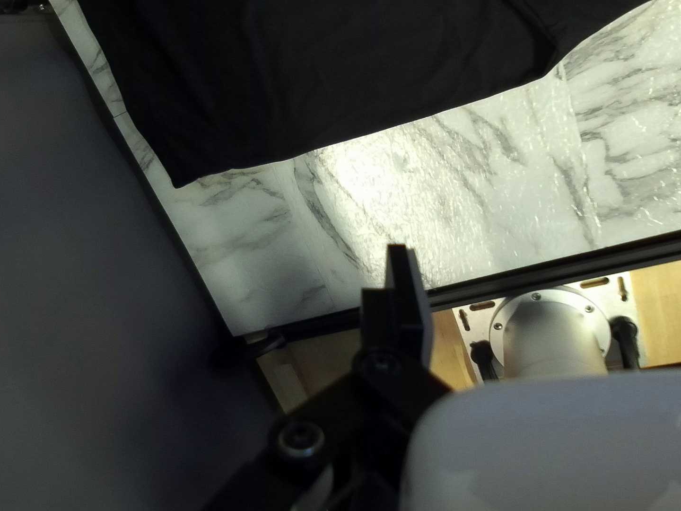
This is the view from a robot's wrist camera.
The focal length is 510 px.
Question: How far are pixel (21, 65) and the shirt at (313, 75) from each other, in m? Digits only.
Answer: 0.306

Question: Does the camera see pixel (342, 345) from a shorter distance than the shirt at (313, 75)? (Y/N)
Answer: N

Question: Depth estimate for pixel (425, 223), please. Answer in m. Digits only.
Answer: 0.555

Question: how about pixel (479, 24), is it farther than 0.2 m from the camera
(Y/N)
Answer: Y

